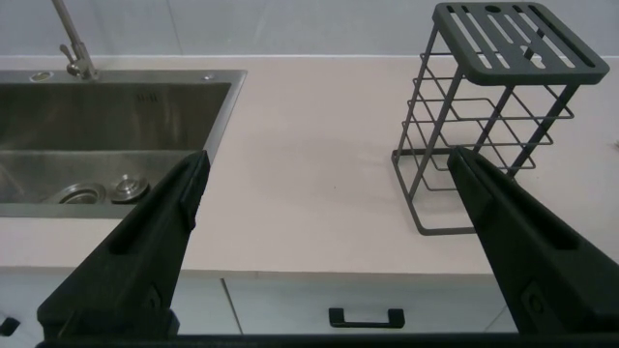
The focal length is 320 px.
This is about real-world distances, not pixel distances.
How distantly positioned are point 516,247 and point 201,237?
32.7 cm

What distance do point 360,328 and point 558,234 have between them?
38.9 centimetres

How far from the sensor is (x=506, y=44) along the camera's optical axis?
10.74 inches

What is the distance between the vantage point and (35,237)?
357 millimetres

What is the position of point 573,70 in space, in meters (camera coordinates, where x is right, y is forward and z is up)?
(0.212, 0.251, 0.087)

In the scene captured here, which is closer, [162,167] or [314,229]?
[314,229]

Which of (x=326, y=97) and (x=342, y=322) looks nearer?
(x=342, y=322)

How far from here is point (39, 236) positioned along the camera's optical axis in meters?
0.36

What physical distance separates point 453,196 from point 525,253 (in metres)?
0.34

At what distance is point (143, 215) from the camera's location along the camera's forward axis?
0.293 feet

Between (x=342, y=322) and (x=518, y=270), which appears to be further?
(x=342, y=322)

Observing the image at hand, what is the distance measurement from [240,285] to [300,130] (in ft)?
0.85

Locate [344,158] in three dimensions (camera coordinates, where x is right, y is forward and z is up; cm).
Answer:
(5.3, 46.4, 3.0)

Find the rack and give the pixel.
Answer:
(498, 106)

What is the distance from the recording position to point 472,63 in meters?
0.25

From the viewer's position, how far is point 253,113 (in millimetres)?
550

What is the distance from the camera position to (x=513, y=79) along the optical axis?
249mm

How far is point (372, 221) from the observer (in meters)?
0.38
